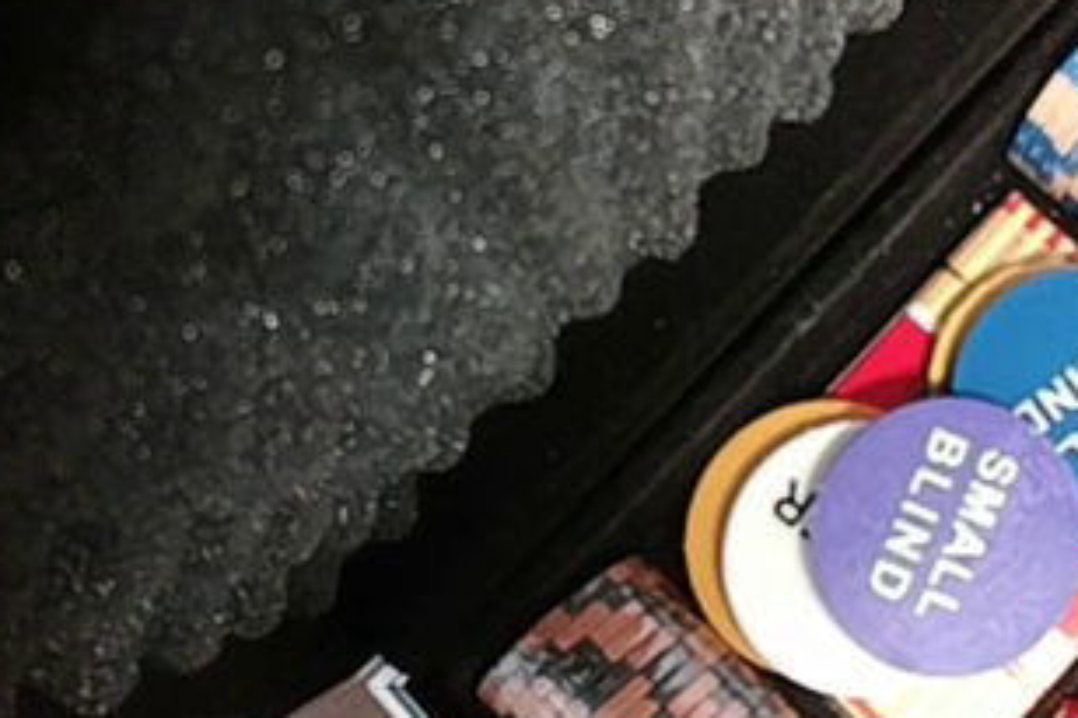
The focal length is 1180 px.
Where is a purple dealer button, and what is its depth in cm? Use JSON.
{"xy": [946, 516], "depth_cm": 18.6}
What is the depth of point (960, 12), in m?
0.205
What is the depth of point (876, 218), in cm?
20.0
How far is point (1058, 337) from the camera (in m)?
0.193
